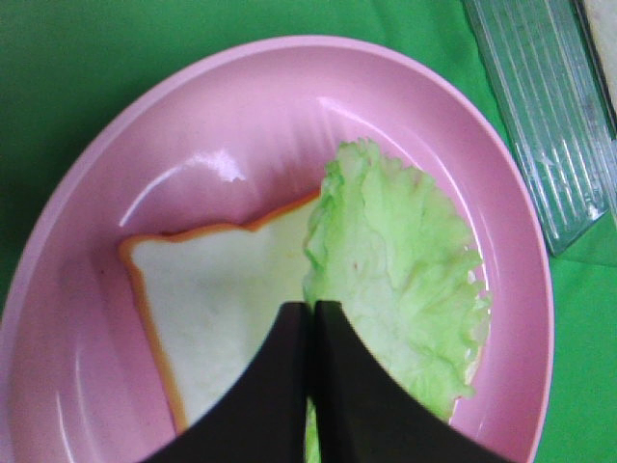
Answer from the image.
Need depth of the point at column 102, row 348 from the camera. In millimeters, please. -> That's 141 millimeters.
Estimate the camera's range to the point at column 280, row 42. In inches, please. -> The point at column 280, row 42 sits about 5.9 inches away.
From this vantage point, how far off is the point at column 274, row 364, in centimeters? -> I'd say 8.7 centimeters.
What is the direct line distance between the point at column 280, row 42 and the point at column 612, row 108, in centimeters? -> About 25.2 centimeters.
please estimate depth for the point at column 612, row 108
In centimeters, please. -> 30.2 centimeters from the camera.
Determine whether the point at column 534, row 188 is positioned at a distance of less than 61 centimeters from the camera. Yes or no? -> Yes
